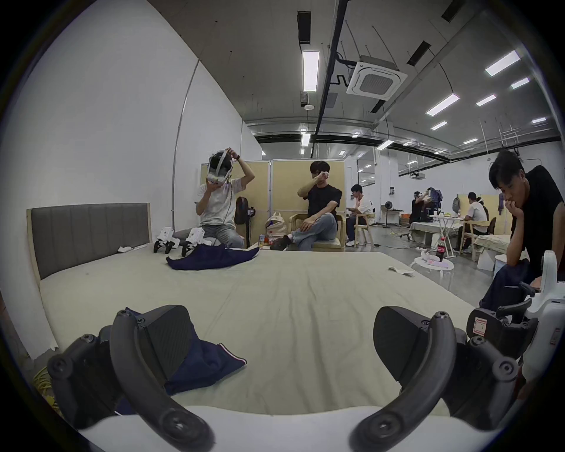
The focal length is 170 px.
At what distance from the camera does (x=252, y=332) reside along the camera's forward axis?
357 mm

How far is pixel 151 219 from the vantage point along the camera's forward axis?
1.34 meters

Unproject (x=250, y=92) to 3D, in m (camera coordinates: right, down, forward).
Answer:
(-1.212, -5.104, 4.972)

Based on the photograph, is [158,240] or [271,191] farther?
[271,191]

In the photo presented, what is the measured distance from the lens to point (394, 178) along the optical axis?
671.9cm

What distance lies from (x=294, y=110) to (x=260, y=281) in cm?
773.5

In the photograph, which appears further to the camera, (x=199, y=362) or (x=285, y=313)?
(x=285, y=313)

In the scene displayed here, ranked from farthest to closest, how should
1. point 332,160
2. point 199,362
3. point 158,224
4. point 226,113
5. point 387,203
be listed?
point 387,203, point 226,113, point 332,160, point 158,224, point 199,362

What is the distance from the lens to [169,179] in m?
1.56

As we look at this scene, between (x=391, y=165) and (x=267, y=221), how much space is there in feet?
25.31

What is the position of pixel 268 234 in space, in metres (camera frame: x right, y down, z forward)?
(-0.171, 0.090, 2.008)

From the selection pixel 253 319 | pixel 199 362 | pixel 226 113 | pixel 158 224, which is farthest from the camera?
pixel 226 113

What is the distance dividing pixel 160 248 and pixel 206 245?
0.48m

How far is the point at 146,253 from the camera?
0.93m

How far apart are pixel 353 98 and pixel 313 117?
80.91 inches

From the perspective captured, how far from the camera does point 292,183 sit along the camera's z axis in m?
2.13

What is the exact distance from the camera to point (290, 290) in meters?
0.59

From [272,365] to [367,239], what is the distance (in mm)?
3780

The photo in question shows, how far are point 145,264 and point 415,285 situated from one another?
1.39 m

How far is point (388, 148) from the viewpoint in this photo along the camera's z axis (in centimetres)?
634.8

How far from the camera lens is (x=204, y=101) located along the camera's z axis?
76.86 inches

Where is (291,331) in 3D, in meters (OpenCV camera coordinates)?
(0.024, 0.263, 0.367)

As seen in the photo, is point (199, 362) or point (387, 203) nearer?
point (199, 362)
